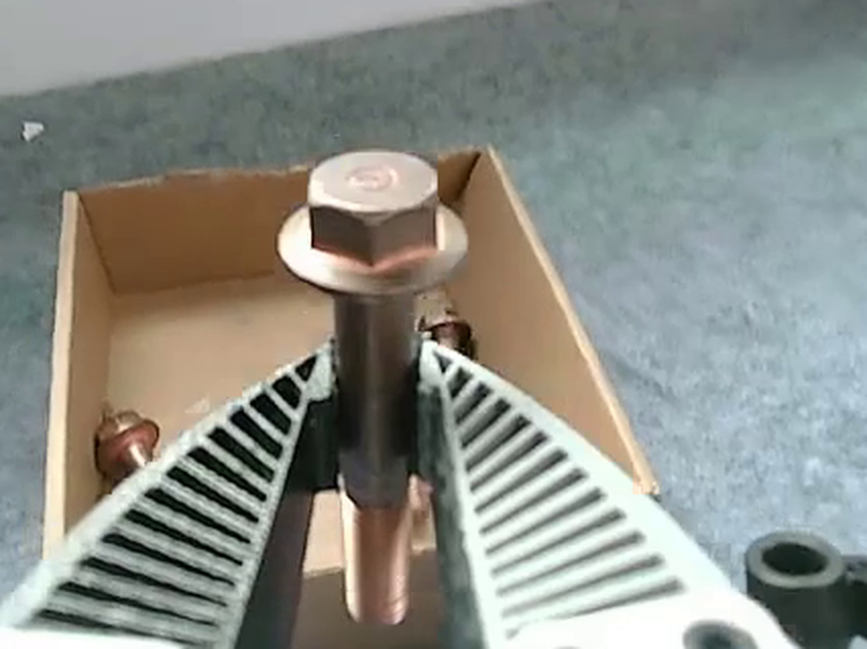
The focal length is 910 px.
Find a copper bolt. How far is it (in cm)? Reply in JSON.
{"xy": [127, 438], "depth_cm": 28.2}
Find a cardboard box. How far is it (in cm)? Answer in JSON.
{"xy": [182, 310], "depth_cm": 34.3}
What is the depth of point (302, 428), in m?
0.111
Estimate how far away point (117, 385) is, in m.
0.317
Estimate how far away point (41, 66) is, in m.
0.439
